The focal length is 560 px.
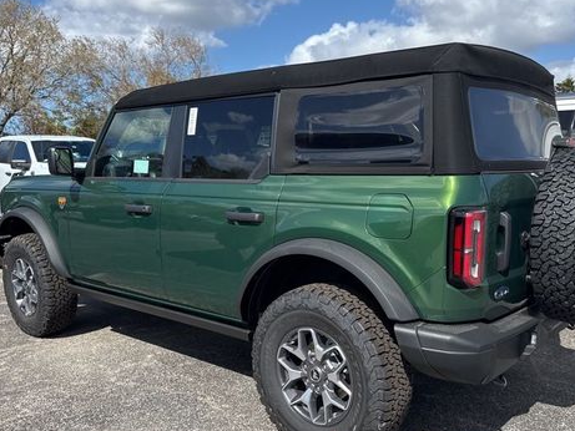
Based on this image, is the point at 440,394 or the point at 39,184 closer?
the point at 440,394

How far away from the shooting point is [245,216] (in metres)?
3.03

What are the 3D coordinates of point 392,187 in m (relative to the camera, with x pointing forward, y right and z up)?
(2.52, 0.48, 0.13)

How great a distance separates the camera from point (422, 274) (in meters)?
2.40

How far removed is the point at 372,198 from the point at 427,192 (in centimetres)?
27

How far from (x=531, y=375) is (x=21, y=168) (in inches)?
427

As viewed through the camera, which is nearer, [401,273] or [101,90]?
[401,273]

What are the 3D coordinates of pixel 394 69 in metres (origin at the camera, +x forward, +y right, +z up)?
(2.65, 0.51, 0.69)

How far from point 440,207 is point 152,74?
3414 centimetres

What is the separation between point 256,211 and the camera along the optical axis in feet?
9.83

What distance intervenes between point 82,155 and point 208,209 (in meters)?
9.80

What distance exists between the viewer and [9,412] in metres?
3.34

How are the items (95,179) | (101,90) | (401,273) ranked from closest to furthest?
(401,273), (95,179), (101,90)

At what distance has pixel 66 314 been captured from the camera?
4.59 m

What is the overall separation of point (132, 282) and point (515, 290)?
2.46 metres

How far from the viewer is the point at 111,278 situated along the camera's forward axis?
3969 mm

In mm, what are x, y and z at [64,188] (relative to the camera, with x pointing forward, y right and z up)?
(4317, -1690, 200)

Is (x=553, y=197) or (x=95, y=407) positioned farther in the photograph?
(x=95, y=407)

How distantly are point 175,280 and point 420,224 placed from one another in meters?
1.72

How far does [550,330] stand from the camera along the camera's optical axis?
2786 millimetres

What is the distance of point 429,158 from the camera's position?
97.7 inches

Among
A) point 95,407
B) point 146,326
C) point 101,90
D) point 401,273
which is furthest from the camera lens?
point 101,90

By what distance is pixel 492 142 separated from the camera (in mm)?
2703
